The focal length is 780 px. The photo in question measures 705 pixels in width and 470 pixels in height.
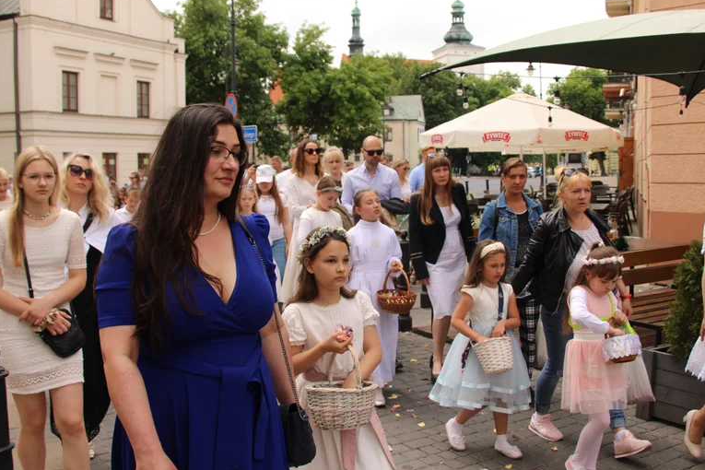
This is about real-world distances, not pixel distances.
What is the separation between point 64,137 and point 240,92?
46.1ft

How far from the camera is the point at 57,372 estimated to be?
4.24 m

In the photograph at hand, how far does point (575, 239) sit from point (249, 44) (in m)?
46.2

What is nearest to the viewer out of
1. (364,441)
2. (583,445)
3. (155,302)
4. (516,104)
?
(155,302)

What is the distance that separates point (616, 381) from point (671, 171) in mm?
8452

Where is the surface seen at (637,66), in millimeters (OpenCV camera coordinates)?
(2616, -1545, 7110)

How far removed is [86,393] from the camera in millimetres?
4958

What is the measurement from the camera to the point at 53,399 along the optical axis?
4.29 m

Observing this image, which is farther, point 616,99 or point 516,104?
point 616,99

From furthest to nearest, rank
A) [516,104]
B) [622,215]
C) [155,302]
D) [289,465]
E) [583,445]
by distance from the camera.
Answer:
[622,215] → [516,104] → [583,445] → [289,465] → [155,302]

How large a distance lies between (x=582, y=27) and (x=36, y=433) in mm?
5160

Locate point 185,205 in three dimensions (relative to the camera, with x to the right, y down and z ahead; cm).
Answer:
(-51, -9, 239)

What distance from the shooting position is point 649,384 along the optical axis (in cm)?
537

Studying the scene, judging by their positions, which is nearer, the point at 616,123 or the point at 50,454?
the point at 50,454

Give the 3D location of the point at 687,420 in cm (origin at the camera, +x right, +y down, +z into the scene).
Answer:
(232, 129, 537)

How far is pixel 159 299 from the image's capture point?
7.45 ft

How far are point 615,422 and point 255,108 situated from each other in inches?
1879

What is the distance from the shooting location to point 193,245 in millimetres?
2387

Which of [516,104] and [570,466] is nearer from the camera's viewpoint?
[570,466]

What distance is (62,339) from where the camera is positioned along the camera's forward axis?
427 centimetres

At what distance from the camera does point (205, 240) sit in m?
2.48

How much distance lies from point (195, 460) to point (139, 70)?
4323cm

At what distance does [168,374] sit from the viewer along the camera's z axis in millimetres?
2360
